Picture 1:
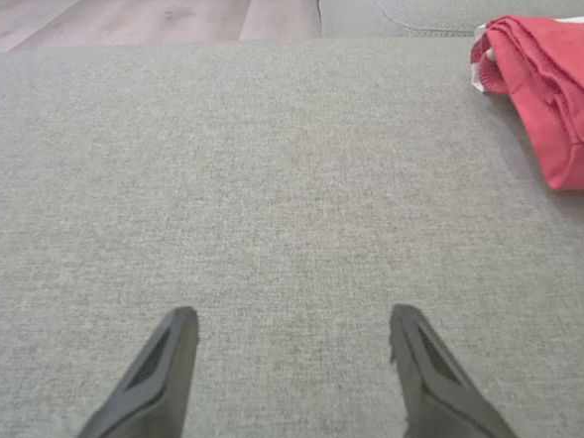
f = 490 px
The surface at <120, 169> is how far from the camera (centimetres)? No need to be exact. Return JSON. {"value_cm": 23}
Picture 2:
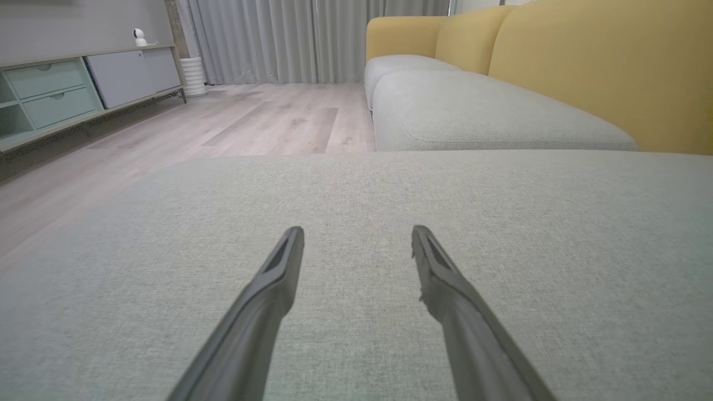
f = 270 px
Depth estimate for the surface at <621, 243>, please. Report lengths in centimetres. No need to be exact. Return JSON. {"value_cm": 21}
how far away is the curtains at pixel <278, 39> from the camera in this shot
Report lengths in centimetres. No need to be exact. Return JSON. {"value_cm": 317}
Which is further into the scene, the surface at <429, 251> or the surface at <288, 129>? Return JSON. {"value": "surface at <288, 129>"}
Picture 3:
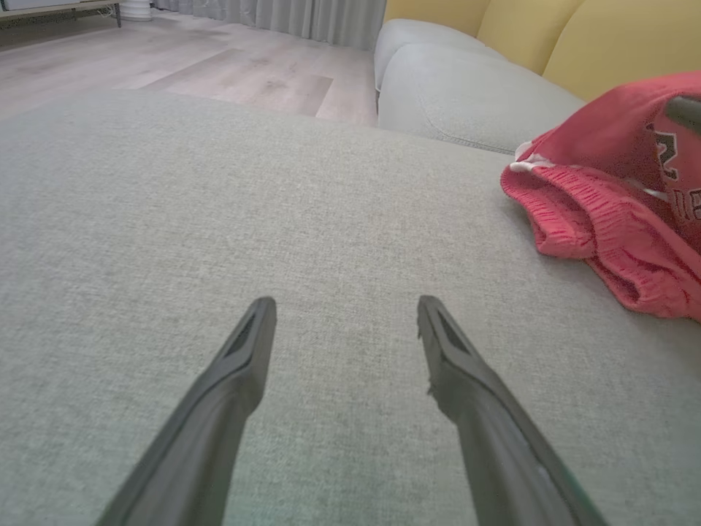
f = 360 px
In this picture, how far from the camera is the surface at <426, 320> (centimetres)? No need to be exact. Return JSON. {"value_cm": 10}
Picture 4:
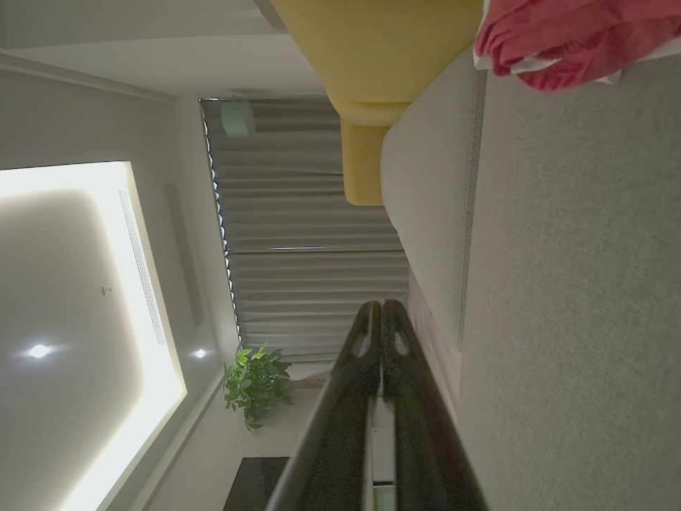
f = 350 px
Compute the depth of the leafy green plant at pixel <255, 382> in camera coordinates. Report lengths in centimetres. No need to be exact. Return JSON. {"value_cm": 333}
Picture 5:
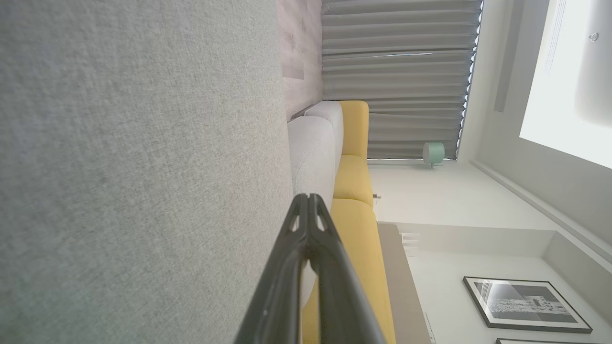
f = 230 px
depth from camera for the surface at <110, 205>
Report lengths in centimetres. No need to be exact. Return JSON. {"value_cm": 12}
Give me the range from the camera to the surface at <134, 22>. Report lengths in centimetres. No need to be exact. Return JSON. {"value_cm": 12}
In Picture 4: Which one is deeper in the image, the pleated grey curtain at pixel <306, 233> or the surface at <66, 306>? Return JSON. {"value": "pleated grey curtain at pixel <306, 233>"}
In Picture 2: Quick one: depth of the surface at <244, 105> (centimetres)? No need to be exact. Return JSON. {"value_cm": 237}
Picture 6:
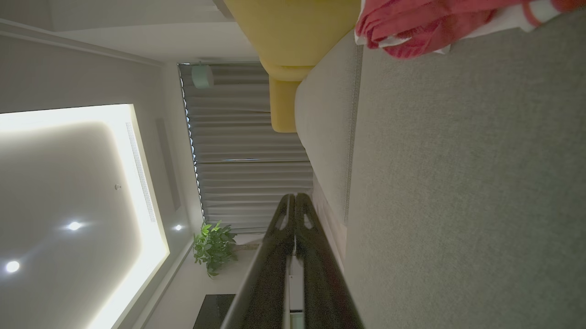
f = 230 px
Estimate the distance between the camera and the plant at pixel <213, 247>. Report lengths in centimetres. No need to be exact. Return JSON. {"value_cm": 331}
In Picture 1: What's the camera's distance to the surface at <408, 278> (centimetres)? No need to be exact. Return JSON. {"value_cm": 17}
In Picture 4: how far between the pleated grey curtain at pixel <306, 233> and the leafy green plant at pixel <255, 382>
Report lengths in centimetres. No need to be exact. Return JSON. {"value_cm": 158}
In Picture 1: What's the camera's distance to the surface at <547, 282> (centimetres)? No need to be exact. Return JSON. {"value_cm": 16}
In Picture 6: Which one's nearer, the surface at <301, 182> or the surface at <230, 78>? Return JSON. {"value": "surface at <230, 78>"}
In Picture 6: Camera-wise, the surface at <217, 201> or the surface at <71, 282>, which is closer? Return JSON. {"value": "surface at <71, 282>"}
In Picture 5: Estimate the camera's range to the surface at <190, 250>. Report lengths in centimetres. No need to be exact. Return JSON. {"value_cm": 18}
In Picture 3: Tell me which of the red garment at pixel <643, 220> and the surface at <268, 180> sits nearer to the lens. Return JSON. {"value": "red garment at pixel <643, 220>"}
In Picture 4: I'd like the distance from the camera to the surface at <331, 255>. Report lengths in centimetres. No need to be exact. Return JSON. {"value_cm": 387}
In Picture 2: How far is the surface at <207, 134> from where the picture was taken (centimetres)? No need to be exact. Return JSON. {"value_cm": 173}
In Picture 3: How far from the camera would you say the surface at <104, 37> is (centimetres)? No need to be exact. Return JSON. {"value_cm": 205}
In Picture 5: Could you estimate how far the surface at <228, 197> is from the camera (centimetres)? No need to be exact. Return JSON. {"value_cm": 22}
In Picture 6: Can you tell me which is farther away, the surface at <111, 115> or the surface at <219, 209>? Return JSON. {"value": "surface at <219, 209>"}
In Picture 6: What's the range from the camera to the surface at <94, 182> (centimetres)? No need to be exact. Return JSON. {"value_cm": 228}
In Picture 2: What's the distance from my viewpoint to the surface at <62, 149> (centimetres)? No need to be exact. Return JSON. {"value_cm": 157}
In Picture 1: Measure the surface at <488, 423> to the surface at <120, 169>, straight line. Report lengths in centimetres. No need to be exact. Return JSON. {"value_cm": 20}
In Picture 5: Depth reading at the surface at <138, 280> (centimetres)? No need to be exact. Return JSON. {"value_cm": 14}
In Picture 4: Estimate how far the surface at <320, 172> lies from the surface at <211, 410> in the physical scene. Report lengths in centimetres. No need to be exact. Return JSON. {"value_cm": 262}
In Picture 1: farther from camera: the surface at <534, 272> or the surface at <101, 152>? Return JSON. {"value": "surface at <101, 152>"}
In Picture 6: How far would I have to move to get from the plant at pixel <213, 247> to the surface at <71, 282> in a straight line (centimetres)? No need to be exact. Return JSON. {"value_cm": 159}
